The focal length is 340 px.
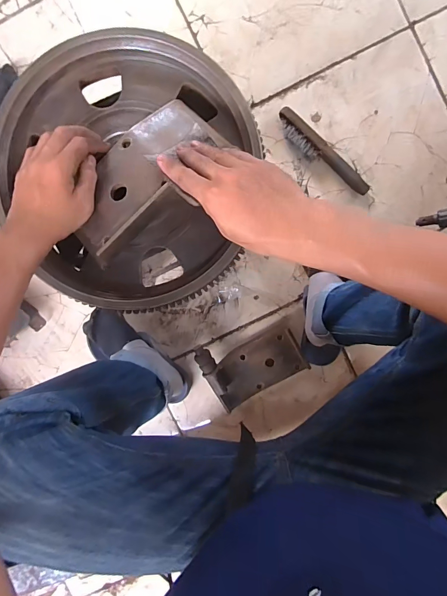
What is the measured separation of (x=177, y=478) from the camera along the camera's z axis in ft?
1.267

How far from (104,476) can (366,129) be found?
76.6cm

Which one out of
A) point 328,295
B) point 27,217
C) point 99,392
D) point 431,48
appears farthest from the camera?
point 431,48

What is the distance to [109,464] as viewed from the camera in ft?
1.121

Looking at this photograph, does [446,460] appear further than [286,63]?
No

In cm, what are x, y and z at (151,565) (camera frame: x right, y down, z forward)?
(-7.4, 27.5, 34.8)

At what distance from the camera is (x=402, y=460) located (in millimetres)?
366

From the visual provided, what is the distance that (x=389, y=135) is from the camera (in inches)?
27.73

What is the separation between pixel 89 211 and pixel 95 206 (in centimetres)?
1.1

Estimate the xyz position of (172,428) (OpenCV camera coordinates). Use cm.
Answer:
(-11.1, 28.5, 74.1)

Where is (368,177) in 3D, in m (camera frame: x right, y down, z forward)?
(0.305, -0.252, 0.710)

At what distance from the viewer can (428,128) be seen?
27.44 inches

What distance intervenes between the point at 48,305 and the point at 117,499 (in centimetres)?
53.0

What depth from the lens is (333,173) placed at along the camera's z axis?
0.701 m

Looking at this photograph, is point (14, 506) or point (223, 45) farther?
point (223, 45)

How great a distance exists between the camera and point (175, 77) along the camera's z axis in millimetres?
403

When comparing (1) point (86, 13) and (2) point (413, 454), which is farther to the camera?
(1) point (86, 13)

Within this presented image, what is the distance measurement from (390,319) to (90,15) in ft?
2.754

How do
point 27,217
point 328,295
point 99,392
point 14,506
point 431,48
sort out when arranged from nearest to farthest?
point 14,506, point 27,217, point 99,392, point 328,295, point 431,48

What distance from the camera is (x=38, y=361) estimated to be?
75.6 centimetres

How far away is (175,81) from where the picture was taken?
40.5cm

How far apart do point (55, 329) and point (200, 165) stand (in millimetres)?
592

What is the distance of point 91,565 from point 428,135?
887 mm
